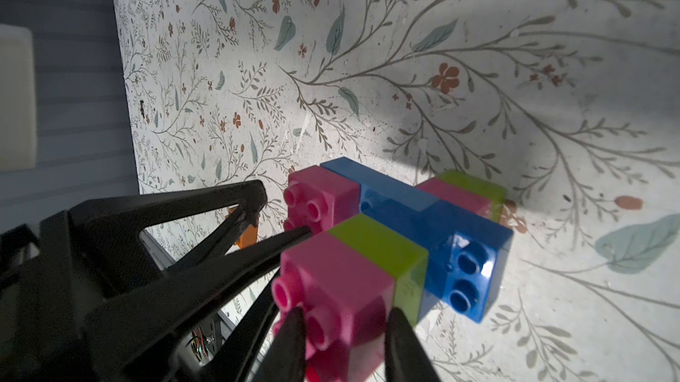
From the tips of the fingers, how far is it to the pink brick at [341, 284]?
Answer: 0.6 in.
